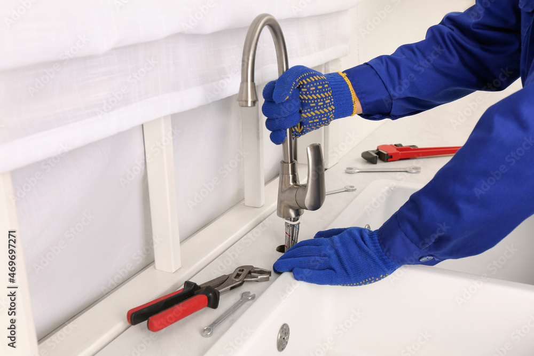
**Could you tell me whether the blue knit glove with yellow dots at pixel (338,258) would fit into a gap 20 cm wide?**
yep

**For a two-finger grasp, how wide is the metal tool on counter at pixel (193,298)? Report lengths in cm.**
approximately 4.5 cm

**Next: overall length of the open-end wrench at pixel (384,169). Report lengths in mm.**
approximately 168 mm

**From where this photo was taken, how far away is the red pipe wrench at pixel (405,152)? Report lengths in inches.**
approximately 65.6 in

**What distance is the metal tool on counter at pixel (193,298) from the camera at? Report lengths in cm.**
approximately 100.9 cm

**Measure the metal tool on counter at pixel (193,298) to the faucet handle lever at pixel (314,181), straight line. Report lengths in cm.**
approximately 26.5 cm

